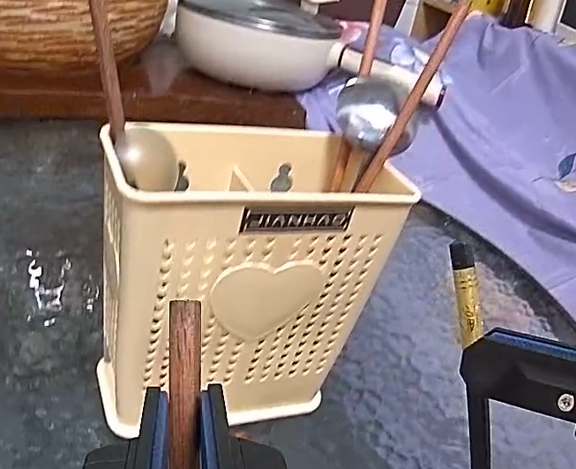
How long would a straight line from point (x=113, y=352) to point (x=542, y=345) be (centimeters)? ~19.9 cm
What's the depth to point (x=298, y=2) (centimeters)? 92.9 cm from the camera.
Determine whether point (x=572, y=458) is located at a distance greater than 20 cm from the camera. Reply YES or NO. YES.
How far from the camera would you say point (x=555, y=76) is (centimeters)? Estimated at 94.4 cm.
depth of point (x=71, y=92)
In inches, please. Its depth is about 27.5 in.
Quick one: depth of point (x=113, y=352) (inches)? 10.2 in from the camera.
